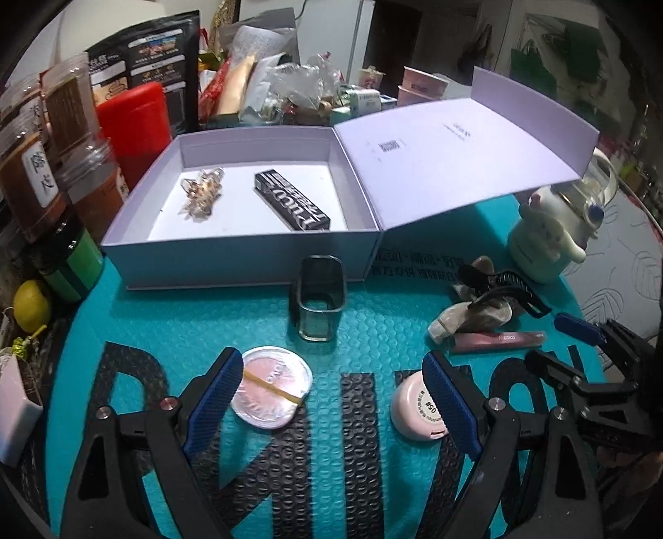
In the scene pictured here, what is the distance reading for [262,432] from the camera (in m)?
0.137

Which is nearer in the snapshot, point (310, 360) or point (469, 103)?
point (310, 360)

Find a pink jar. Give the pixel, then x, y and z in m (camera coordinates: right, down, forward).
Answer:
(419,409), at (0.055, 0.080, 0.137)

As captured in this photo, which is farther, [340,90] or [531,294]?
[340,90]

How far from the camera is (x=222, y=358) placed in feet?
0.324

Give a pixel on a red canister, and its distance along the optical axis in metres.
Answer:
(137, 125), 0.185 metres

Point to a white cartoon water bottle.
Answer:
[547,236]

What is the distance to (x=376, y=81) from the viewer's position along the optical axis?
2.026 ft

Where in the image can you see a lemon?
(31, 305)

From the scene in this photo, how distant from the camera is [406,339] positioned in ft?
0.627

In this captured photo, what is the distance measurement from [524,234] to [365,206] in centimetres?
21.2

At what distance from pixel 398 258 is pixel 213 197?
212 millimetres

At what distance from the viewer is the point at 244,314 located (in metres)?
0.187

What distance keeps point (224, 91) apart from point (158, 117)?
161 mm

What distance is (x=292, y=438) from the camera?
0.451 feet

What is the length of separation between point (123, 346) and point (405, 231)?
0.987ft

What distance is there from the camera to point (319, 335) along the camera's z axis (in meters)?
0.173

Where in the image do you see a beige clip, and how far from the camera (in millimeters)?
[468,317], 171 millimeters

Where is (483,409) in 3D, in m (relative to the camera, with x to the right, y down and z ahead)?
(0.052, 0.043, 0.066)

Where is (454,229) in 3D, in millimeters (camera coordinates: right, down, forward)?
(160, -66, 295)

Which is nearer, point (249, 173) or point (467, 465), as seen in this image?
point (467, 465)

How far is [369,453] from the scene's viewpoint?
13.5 cm

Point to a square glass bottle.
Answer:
(321, 305)
